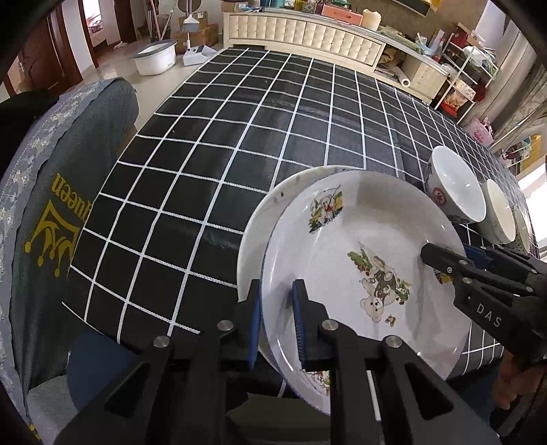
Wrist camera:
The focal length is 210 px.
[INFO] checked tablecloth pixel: (205, 154)
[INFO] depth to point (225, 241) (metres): 0.179
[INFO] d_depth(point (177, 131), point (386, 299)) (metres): 0.085
